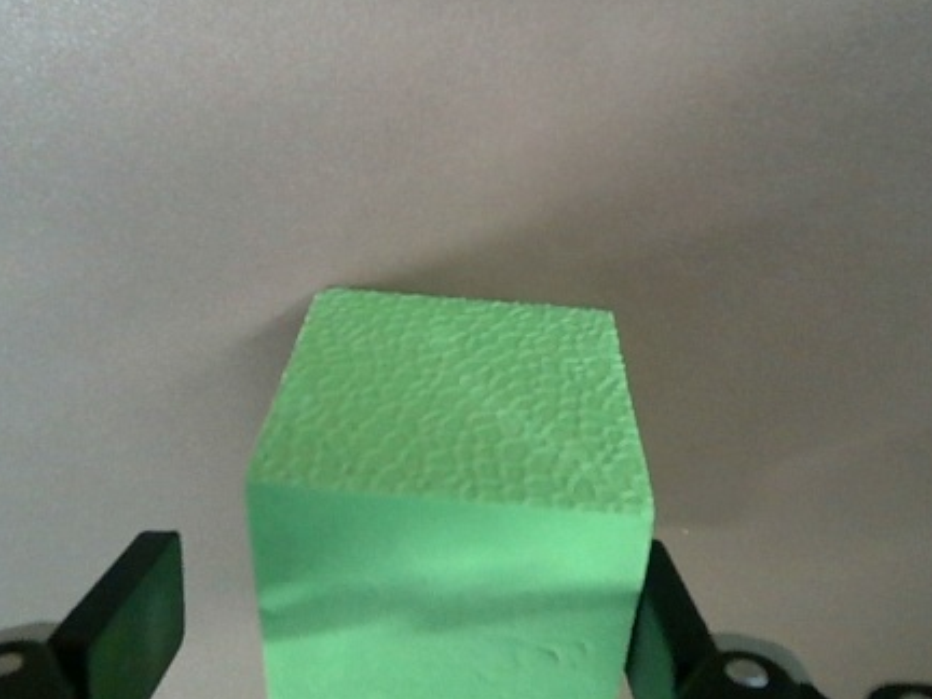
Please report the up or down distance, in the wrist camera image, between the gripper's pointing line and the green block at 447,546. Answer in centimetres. 2 up
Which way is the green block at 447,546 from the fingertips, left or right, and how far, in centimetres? 1 to the right
